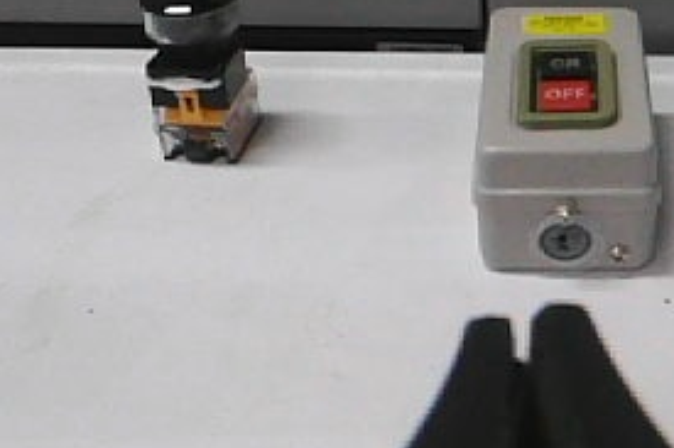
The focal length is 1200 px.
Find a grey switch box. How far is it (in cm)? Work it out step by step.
Position in the image: (564, 187)
Edge pixels: (479, 139), (655, 139)
Apparent size = 655 - 479 = 176 px
Physical size ~ 5.5 cm
Depth = focal length * physical size / apparent size = 1200 * 5.5 / 176 = 37.5 cm
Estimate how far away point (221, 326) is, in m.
0.375
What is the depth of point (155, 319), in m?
0.377
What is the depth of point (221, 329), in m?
0.374
